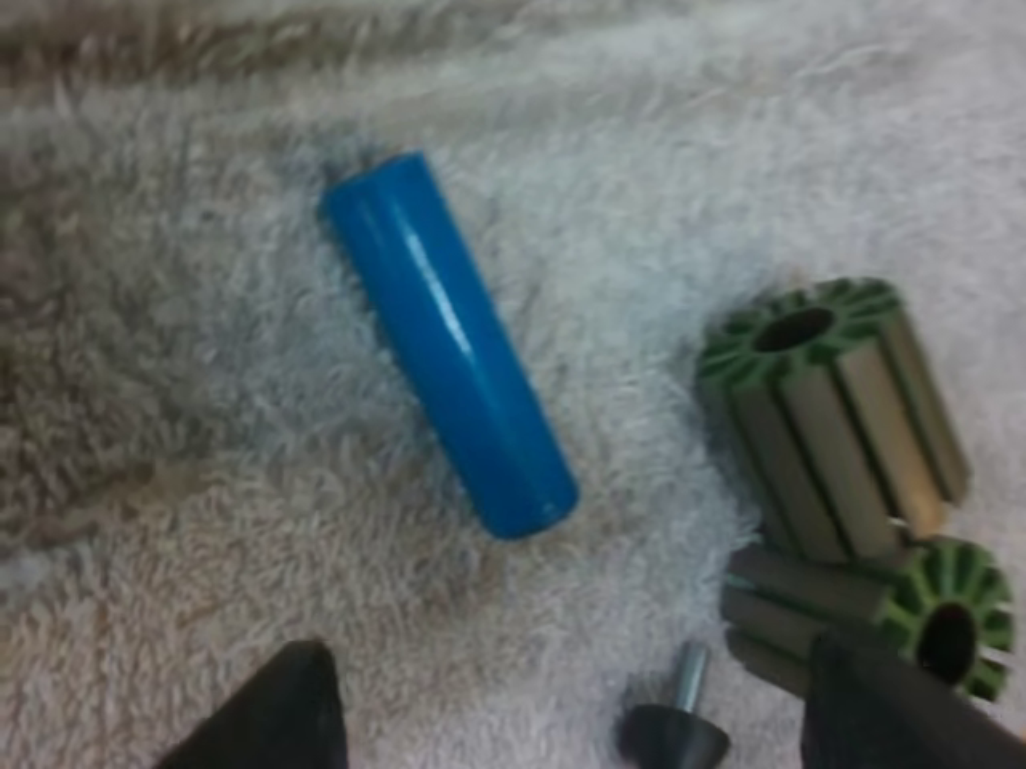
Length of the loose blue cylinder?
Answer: Approx. 6.4 cm
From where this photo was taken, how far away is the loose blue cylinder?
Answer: Approx. 15.5 cm
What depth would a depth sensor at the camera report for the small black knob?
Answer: Approx. 18.5 cm
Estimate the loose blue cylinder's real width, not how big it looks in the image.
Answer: Approx. 1.7 cm
